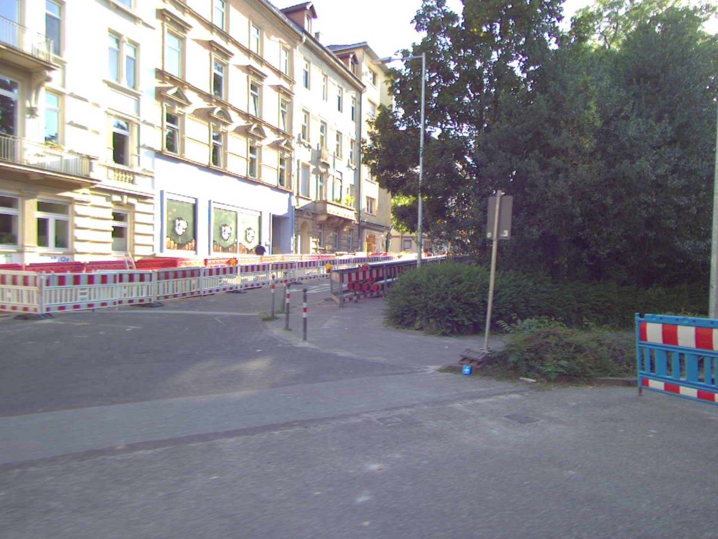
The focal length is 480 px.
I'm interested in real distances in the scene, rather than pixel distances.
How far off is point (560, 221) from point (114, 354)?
40.8 feet

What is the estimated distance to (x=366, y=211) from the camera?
45046 millimetres

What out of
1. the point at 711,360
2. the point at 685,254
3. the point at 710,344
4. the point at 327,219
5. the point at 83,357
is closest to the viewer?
the point at 710,344

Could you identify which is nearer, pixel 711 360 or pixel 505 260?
pixel 711 360

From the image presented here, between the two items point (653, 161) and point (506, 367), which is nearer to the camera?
point (506, 367)

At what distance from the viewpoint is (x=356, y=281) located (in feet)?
56.7

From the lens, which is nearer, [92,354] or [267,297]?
[92,354]

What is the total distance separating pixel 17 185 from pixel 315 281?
39.3 ft

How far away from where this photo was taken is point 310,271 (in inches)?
953

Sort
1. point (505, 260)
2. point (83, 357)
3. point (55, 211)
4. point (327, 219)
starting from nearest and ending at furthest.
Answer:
1. point (83, 357)
2. point (505, 260)
3. point (55, 211)
4. point (327, 219)

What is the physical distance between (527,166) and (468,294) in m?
3.31

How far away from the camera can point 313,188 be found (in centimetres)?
3591

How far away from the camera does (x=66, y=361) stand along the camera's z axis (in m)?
6.88

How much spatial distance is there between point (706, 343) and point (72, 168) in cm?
2035

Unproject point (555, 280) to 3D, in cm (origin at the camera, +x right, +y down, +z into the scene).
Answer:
(555, 30, 1351)

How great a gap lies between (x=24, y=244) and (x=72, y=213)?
85.2 inches

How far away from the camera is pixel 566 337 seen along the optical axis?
7.57 metres

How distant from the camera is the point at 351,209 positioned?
4209 centimetres

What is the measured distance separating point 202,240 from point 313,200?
12259mm

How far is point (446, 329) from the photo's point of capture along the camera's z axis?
10.9 meters

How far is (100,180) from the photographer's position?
64.3 ft

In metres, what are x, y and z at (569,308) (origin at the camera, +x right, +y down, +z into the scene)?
(5.91, 1.04, 13.46)

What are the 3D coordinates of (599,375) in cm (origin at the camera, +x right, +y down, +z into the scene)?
(358, 152, 712)
